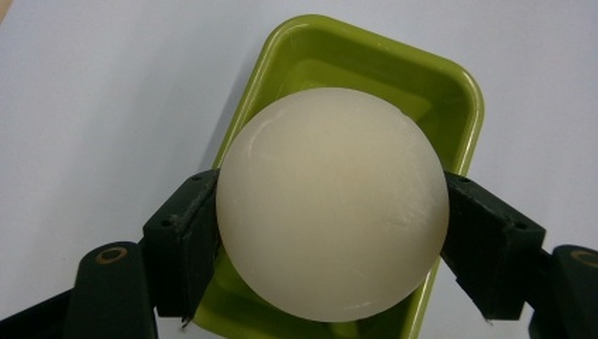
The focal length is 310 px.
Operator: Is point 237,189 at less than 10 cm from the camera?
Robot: yes
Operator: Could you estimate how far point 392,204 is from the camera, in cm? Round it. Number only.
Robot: 8
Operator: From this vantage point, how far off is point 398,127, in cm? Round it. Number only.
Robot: 8
